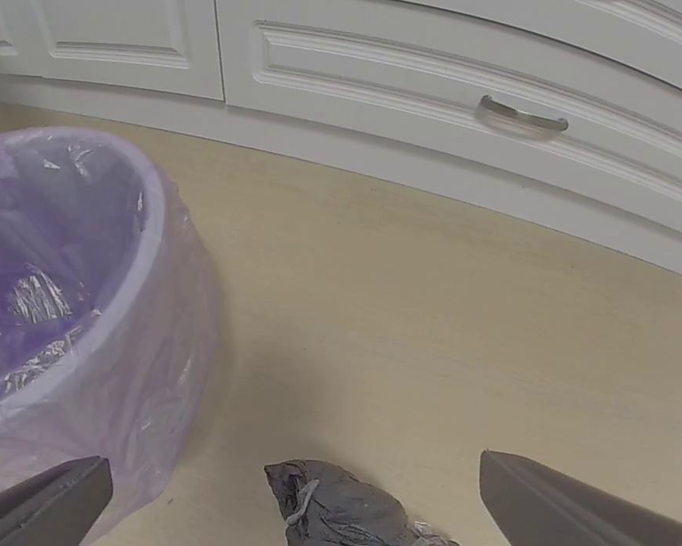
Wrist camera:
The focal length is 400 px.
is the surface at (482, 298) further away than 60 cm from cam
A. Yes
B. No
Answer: B
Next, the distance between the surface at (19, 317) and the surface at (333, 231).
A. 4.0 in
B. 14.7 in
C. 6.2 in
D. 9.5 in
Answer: B
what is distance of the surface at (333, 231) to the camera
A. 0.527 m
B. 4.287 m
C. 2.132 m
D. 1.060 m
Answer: A
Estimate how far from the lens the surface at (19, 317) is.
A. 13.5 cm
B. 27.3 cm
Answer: B
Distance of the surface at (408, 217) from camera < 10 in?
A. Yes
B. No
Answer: B
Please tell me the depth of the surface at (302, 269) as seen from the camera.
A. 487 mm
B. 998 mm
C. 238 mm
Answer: A
